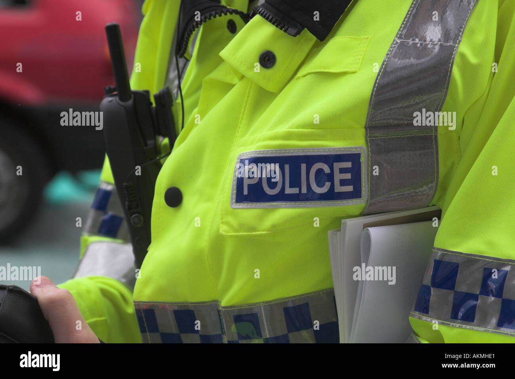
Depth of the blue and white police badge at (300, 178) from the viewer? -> It's roughly 74.1 cm from the lens.
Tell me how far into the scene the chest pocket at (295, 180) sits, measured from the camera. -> Estimated at 74.1 cm.
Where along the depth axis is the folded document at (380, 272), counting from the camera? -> Around 73.5 cm.
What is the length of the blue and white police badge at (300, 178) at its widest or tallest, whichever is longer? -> Probably 12.9 cm.
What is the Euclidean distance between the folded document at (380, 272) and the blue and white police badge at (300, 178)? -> approx 12.0 cm
